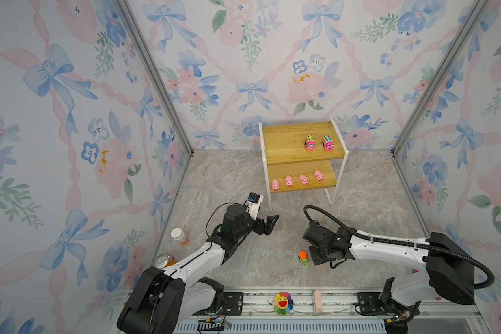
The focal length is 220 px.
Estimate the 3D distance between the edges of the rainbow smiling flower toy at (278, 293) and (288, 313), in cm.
7.0
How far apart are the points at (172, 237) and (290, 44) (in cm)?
88.0
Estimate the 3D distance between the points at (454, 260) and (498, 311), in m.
0.447
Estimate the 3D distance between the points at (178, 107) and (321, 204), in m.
0.827
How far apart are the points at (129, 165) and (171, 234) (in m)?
0.296
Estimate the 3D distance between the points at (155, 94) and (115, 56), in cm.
23.7
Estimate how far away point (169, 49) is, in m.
0.845
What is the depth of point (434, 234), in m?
0.470
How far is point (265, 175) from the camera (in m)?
0.764
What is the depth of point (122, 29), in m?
0.746
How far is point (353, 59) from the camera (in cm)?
88.1
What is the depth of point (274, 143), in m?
0.784
